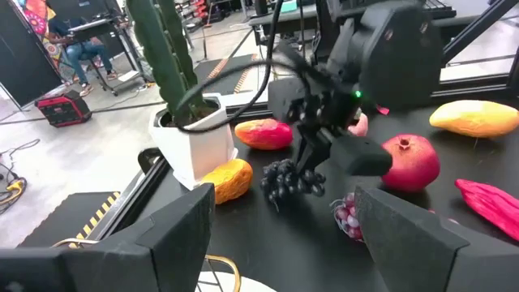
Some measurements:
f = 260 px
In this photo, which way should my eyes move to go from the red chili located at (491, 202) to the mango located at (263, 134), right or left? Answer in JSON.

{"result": "left"}

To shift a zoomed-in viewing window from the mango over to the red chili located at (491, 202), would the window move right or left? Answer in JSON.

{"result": "right"}

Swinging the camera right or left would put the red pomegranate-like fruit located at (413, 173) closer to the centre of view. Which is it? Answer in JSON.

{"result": "right"}

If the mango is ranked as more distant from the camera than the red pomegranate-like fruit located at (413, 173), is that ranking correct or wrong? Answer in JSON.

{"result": "correct"}

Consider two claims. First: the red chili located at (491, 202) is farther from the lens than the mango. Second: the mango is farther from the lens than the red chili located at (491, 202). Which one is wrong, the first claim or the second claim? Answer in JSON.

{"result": "the first claim"}

